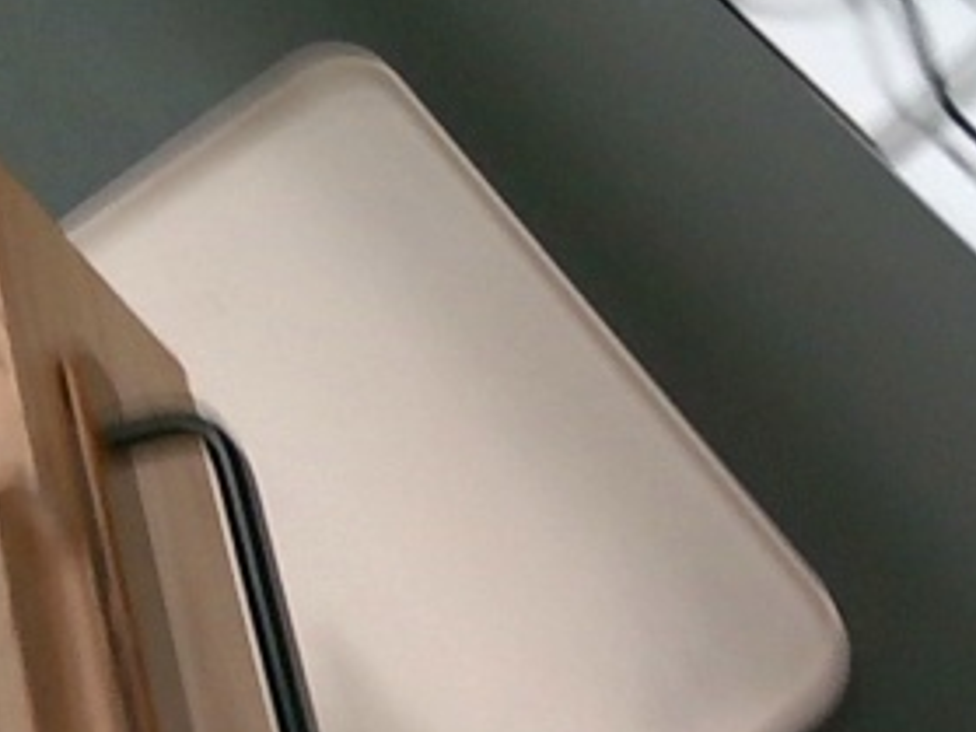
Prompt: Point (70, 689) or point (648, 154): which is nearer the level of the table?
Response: point (648, 154)

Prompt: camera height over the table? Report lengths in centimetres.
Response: 56.7

